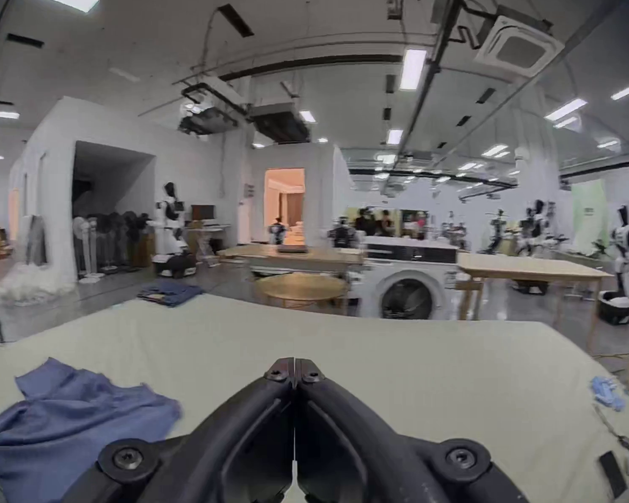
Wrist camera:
farther object (the spot at x=163, y=201 | the spot at x=462, y=273)	the spot at x=163, y=201
closest between the spot at x=310, y=212 and the spot at x=103, y=364	the spot at x=103, y=364
the spot at x=200, y=182 distance from viewpoint	5.3 metres
camera depth of the spot at x=203, y=344	0.7 metres
the spot at x=381, y=158 depth estimate	8.0 metres
distance the spot at x=163, y=201 to the spot at x=381, y=158	7.3 metres
